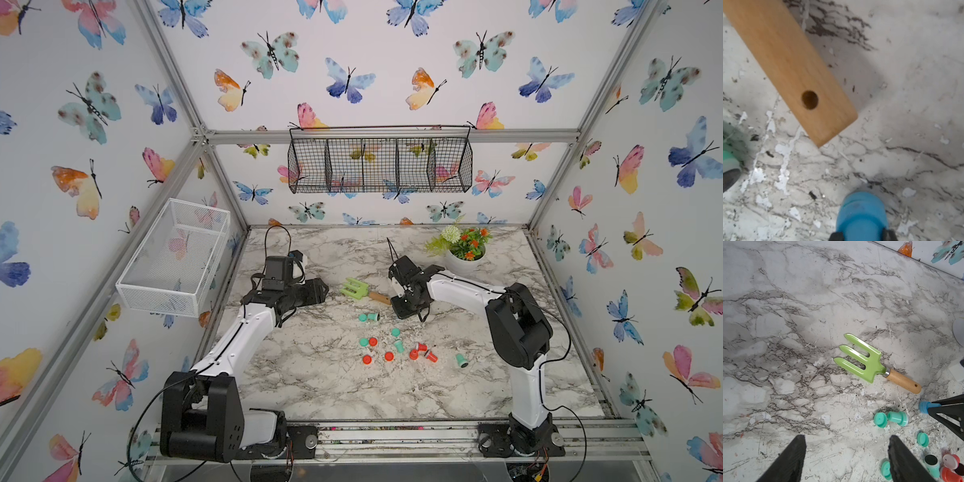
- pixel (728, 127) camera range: 116 millimetres
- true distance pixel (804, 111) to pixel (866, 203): 51 millimetres
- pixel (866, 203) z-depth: 97 millimetres
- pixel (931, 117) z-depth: 98 millimetres
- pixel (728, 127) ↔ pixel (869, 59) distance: 84 millimetres
